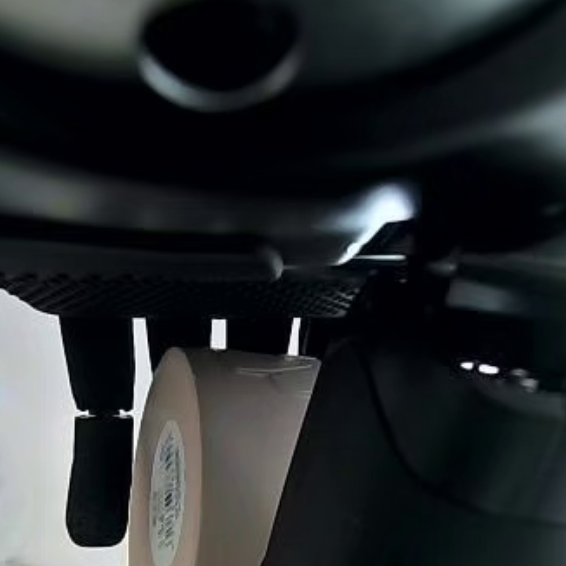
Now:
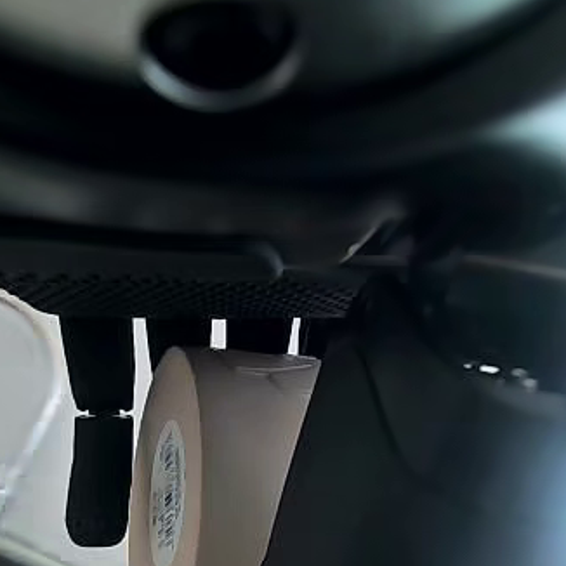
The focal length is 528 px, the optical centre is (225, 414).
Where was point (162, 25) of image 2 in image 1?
on the gripper
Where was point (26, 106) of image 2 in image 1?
on the gripper
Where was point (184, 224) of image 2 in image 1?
on the gripper
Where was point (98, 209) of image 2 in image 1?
on the gripper
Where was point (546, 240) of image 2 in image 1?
on the gripper
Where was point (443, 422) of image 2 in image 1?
on the gripper
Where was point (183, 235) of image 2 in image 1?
on the gripper
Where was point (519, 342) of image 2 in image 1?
on the gripper
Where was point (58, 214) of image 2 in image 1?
on the gripper
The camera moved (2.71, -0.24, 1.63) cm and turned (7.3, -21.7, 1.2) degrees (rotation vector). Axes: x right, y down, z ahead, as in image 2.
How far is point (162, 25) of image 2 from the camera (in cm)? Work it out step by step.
Same point in image 1: it moves with the camera, so can't triangulate
Estimated depth ≈ 4.5 cm
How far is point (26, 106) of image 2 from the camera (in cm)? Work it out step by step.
Same point in image 1: it moves with the camera, so can't triangulate
Estimated depth ≈ 5.0 cm
